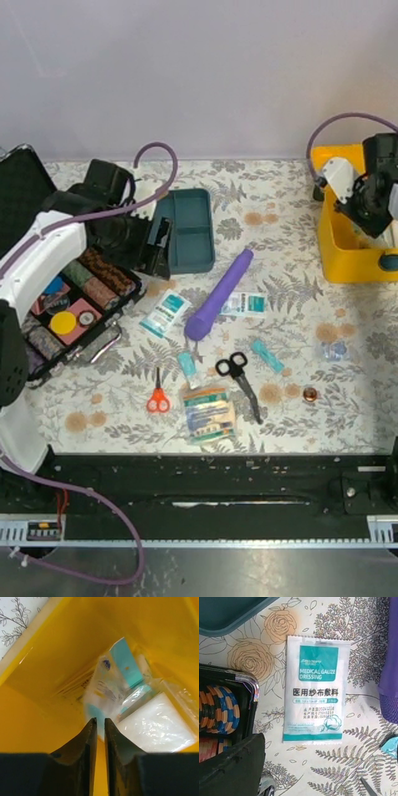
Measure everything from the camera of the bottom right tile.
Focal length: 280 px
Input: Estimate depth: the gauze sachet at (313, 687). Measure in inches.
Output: about 10.4 in
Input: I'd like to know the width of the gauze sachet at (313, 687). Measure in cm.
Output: about 5.8 cm
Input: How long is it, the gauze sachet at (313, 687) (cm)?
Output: about 9.8 cm
